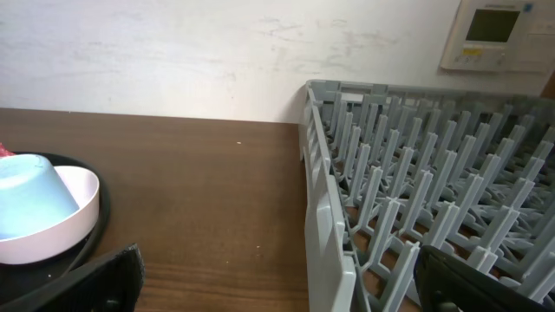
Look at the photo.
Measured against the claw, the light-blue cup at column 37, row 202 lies left.
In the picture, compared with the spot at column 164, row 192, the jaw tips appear lower.
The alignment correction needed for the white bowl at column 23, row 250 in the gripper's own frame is 0.233 m left and 0.116 m down.
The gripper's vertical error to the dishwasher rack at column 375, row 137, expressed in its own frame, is 0.108 m down.
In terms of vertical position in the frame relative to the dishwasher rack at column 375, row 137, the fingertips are further down.
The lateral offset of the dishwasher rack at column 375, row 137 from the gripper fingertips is 0.175 m right.
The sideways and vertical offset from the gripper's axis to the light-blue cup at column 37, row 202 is 0.226 m left and 0.080 m down.
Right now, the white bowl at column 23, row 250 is 0.289 m from the gripper tips.
